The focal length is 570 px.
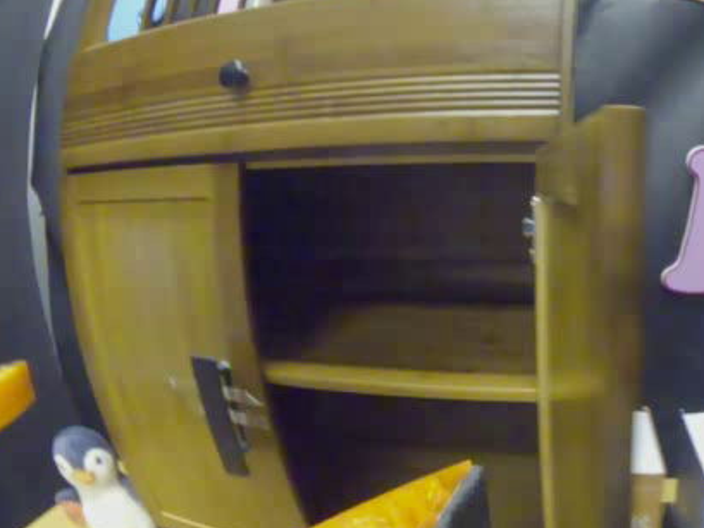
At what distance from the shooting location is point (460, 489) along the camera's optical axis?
135 mm

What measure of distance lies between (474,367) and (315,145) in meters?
0.27

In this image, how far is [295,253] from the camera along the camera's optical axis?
892mm

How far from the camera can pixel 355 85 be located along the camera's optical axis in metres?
0.44

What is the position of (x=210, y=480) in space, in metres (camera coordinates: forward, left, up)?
(0.610, 0.199, -0.278)

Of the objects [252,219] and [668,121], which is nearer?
[252,219]

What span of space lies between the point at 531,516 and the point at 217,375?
43.8 cm

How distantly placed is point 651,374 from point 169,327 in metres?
0.83

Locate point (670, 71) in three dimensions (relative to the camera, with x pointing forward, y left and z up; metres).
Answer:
(0.797, -0.529, 0.401)

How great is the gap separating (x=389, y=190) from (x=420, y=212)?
0.202ft

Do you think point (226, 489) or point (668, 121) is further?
point (668, 121)

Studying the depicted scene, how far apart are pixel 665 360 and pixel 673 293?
0.496 feet

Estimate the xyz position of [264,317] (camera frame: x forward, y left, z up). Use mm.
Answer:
(582, 97, -61)

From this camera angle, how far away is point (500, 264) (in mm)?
779

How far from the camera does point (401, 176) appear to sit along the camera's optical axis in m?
0.81

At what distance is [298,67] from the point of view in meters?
0.46

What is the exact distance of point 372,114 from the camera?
0.43m

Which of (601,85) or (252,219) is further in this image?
(601,85)

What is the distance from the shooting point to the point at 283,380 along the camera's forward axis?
54.0 cm

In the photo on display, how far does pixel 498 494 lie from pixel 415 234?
0.44 metres

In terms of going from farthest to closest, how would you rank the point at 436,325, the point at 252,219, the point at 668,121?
the point at 668,121 → the point at 436,325 → the point at 252,219

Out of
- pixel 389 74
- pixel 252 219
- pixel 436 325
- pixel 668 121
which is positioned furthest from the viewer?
pixel 668 121

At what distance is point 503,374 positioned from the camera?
477 millimetres
